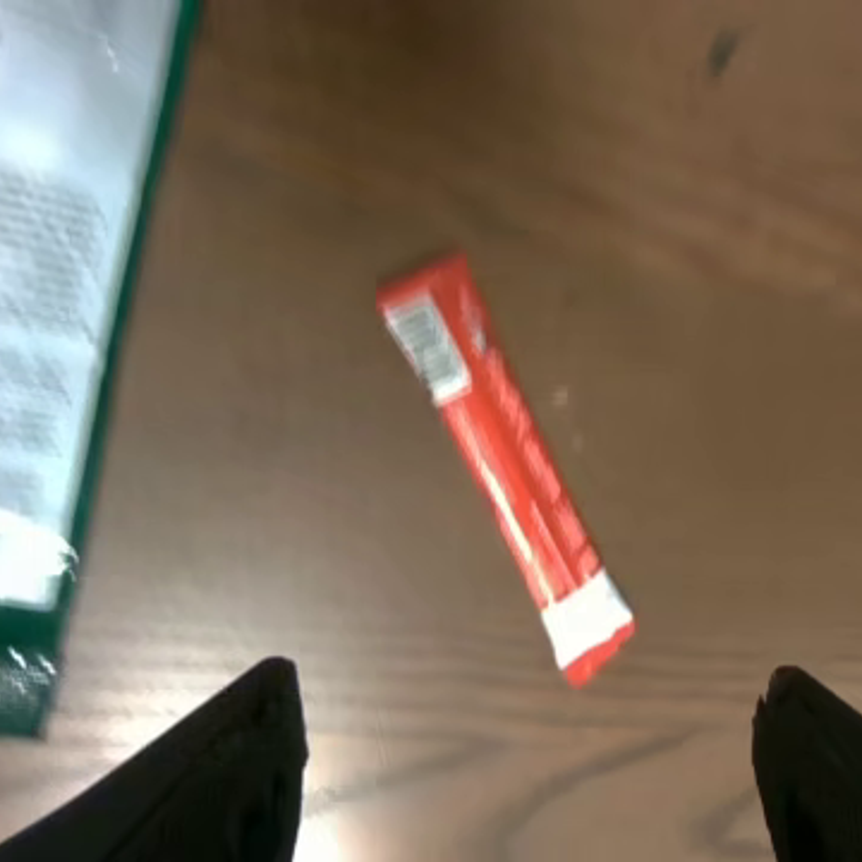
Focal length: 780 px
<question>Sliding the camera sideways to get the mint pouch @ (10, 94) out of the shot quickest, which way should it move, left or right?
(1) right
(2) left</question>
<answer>1</answer>
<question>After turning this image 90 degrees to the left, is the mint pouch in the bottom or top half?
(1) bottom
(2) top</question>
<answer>1</answer>
